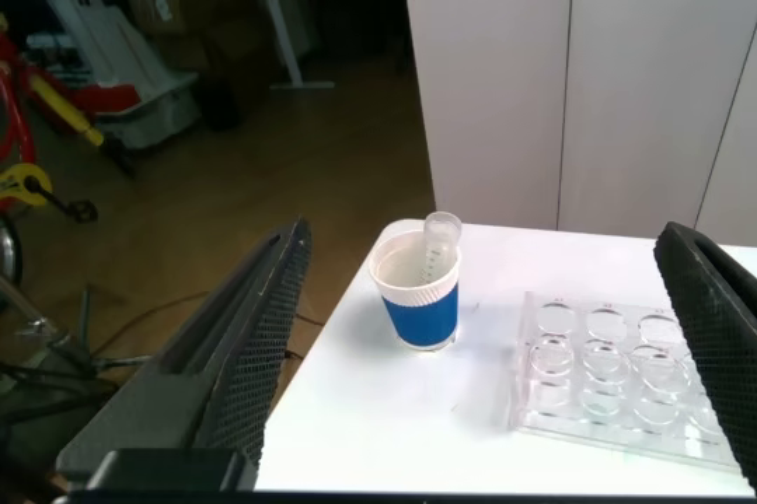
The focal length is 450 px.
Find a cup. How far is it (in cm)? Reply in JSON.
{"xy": [422, 303], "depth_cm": 37.1}
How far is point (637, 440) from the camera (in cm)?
33.6
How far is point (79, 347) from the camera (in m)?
1.216
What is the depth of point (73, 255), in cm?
200.2
